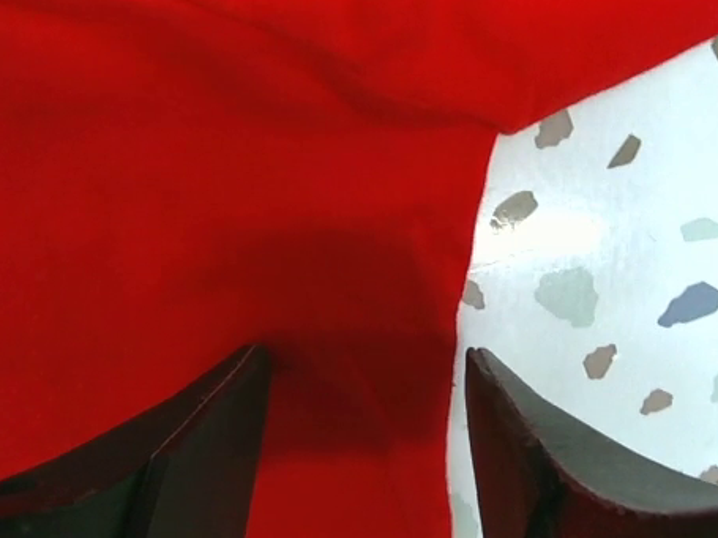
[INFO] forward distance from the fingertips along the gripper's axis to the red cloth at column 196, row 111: 0.03 metres
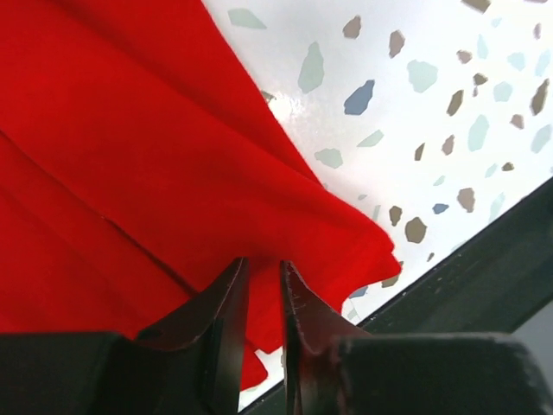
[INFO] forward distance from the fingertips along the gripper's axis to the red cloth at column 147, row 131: 0.02 metres
